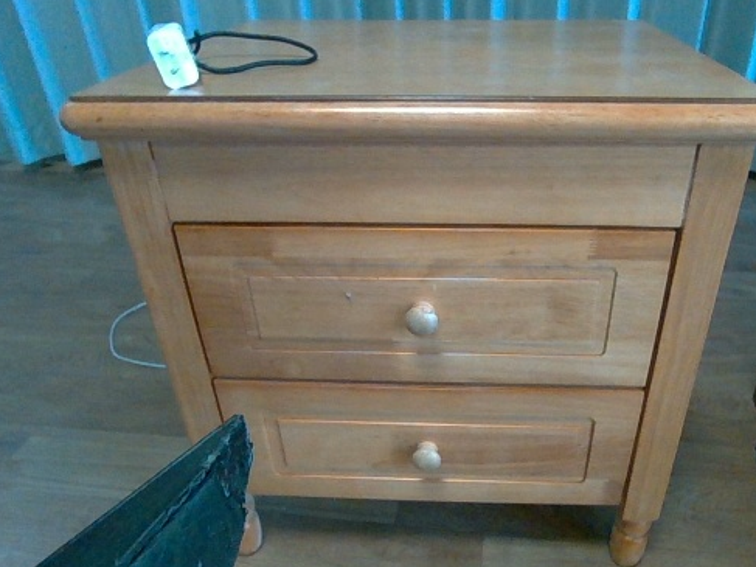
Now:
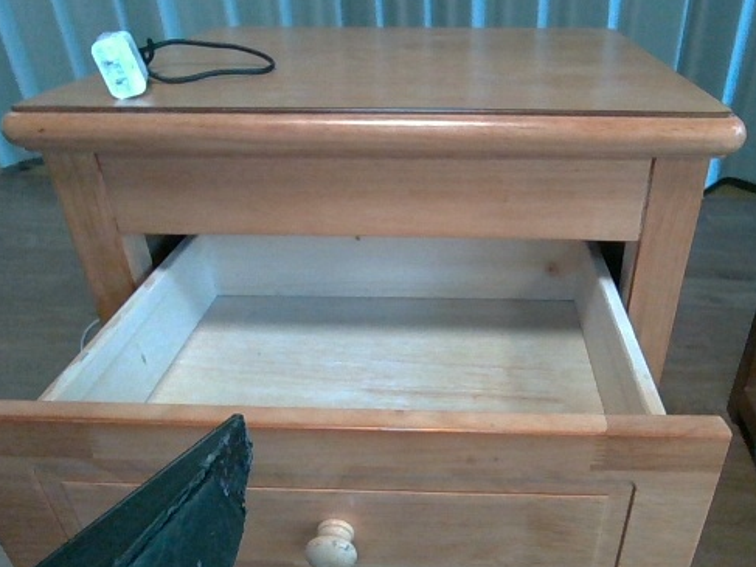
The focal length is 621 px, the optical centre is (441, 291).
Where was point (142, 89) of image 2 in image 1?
[194, 79]
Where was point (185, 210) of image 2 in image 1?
[235, 198]
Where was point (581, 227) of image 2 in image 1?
[625, 213]
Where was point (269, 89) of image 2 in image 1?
[316, 78]
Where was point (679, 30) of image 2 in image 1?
[698, 23]
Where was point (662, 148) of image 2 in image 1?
[708, 134]
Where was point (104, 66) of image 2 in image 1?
[160, 56]
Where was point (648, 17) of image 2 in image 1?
[667, 11]
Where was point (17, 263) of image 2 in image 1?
[44, 258]
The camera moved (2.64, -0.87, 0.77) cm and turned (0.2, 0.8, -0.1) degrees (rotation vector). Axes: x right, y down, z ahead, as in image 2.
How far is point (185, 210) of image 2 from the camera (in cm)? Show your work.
Same point in image 1: (235, 198)
Lens distortion: small
Without the rotation = (235, 198) rotated by (-0.2, -0.8, 0.1) degrees = (226, 199)
Parallax in x = 226 − 185 = 41 px
Pixels from centre = 226 − 441 = -215 px
Depth = (focal length × move right − pixels from centre × move ahead) ÷ parallax = (621 × 2.64 − (-215) × 0.77) ÷ 41 = (1639.44 − (-165.55)) ÷ 41 = 1804.99 ÷ 41 = 44.0 cm
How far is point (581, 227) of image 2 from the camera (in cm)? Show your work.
Same point in image 1: (625, 213)
Lens distortion: small
Without the rotation = (625, 213) rotated by (-0.2, -0.8, 0.1) degrees = (616, 216)
Parallax in x = 616 − 581 = 35 px
Pixels from centre = 616 − 441 = 175 px
Depth = (focal length × move right − pixels from centre × move ahead) ÷ parallax = (621 × 2.64 − 175 × 0.77) ÷ 35 = (1639.44 − 134.75) ÷ 35 = 1504.69 ÷ 35 = 43.0 cm
